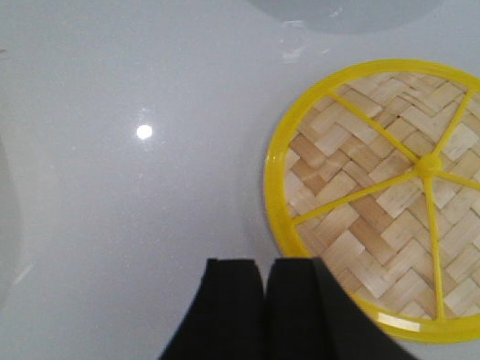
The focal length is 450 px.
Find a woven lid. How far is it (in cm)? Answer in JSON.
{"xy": [410, 174], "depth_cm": 31.0}
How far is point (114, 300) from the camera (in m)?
0.316
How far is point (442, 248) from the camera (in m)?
0.298
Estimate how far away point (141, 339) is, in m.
0.306
